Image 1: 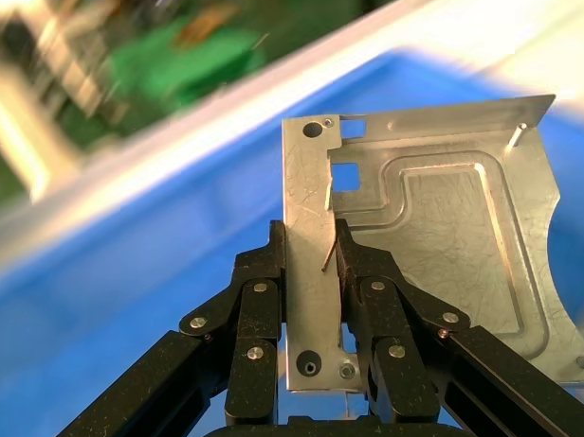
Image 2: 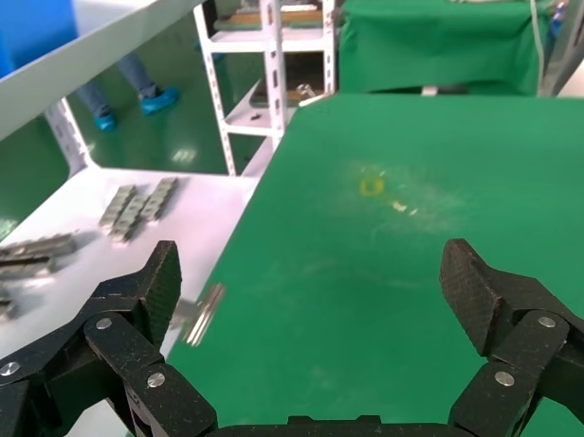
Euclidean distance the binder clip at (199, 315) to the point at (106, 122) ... 2.49 metres
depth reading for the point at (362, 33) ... 1.20 metres
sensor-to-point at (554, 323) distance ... 0.10 metres
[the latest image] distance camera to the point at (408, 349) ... 0.38 metres
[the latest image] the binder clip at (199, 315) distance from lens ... 0.43 metres
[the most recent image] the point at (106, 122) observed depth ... 2.56 metres
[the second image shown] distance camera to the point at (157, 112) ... 2.68 metres
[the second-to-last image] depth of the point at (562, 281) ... 0.28 metres
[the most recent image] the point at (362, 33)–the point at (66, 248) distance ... 0.98 metres
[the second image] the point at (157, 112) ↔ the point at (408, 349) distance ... 2.63 metres
